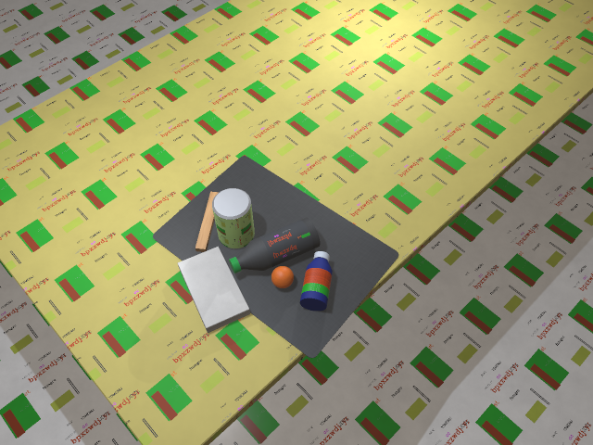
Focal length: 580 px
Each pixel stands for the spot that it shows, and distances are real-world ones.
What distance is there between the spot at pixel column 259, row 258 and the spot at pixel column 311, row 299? 0.127 m
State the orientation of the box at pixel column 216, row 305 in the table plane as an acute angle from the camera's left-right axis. 64 deg
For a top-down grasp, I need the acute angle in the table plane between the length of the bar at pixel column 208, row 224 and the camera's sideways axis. 83 deg
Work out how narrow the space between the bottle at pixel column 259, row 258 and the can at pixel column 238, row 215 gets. 0.016 m
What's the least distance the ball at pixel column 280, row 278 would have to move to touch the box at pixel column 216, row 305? 0.062 m
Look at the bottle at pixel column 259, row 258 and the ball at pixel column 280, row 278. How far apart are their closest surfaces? 0.007 m
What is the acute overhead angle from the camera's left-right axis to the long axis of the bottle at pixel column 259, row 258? 27 deg
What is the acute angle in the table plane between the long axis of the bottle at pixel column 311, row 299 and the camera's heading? 11 deg
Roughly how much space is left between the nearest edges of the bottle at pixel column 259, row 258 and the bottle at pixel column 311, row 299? 0.012 m
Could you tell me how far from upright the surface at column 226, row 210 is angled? 89 deg
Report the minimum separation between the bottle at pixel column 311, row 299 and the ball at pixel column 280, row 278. 0.021 m
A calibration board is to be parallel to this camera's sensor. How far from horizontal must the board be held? 35 deg
